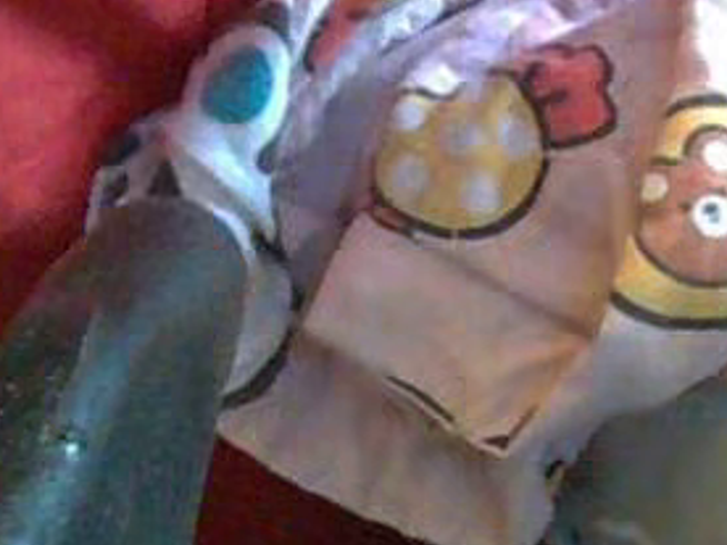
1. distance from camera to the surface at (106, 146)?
That's 37.5 centimeters.
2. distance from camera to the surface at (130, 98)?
That's 37.5 centimeters.
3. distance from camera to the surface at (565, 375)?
That's 31.3 centimeters.
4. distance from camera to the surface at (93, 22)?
That's 33.8 centimeters.
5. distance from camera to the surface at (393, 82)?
That's 37.4 centimeters.
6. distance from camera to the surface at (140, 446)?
That's 7.4 centimeters.
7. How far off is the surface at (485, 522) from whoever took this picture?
It's roughly 38.2 centimeters from the lens.
